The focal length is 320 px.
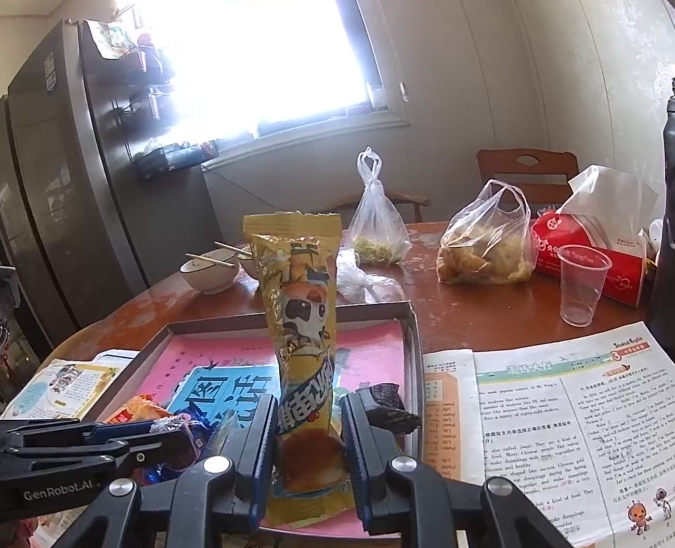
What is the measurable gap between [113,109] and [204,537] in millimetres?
1218

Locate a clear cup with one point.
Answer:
(581, 285)

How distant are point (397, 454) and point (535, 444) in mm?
168

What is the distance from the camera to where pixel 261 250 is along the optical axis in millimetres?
109

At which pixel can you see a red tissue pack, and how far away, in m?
(562, 233), 0.346 m

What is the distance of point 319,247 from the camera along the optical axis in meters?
0.11

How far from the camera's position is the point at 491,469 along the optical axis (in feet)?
0.54

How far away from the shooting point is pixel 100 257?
0.83 meters

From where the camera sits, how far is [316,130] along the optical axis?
1.24 m

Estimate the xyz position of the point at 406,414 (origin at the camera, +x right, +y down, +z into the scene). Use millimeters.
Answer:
(43, 84, 178)

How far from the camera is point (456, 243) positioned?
399 millimetres

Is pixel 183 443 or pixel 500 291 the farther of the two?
pixel 500 291

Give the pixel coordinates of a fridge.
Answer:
[55,192]

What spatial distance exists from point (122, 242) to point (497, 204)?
1.00 metres

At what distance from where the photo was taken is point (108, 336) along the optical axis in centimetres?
46.7

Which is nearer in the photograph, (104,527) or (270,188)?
(104,527)

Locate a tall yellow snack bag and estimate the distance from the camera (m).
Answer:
(302, 332), 0.098 m

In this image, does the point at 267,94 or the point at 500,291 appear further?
the point at 267,94

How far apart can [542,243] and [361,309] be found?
0.886 feet

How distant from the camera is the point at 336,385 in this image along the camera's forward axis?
25.9 centimetres

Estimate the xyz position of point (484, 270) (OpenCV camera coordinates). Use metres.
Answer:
(0.188, -0.010, 0.379)
